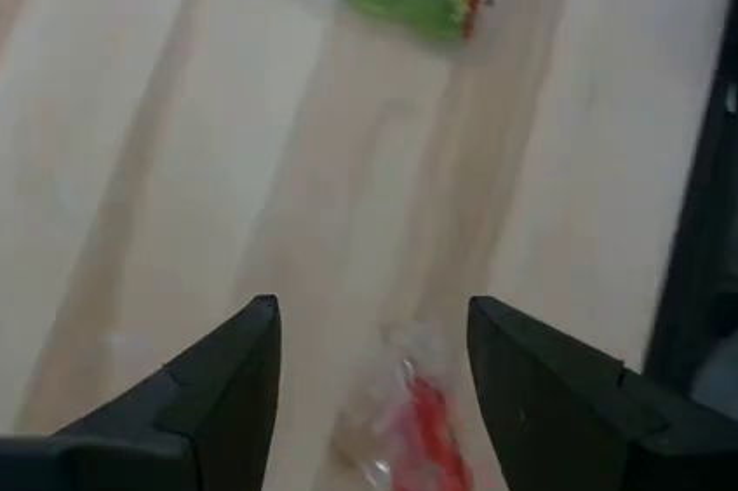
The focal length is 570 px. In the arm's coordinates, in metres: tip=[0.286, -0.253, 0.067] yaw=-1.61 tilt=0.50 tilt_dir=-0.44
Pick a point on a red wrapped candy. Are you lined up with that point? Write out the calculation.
Red wrapped candy: pixel (416, 443)
Going straight down, the gripper lands at: (312, 305)
Offset right in the picture ≈ 0.033 m
Offset up in the picture ≈ -0.043 m
Picture right, in the arm's axes = (cos(yaw), sin(yaw)) = (cos(-1.61), sin(-1.61)) = (-0.039, -0.999)
Picture up, in the arm's axes = (-sin(yaw), cos(yaw)) = (0.999, -0.039)
Move = offset right × picture right + offset up × picture up = 0.033 × (-0.039, -0.999) + (-0.043) × (0.999, -0.039) = (-0.044, -0.031) m
New position = tip + move = (0.286, -0.253) + (-0.044, -0.031) = (0.242, -0.284) m
Length of the move = √((-0.044)² + (-0.031)²) = 0.054 m
Lined up (within 0.02 m)? 0.054 ≥ 0.02, so no
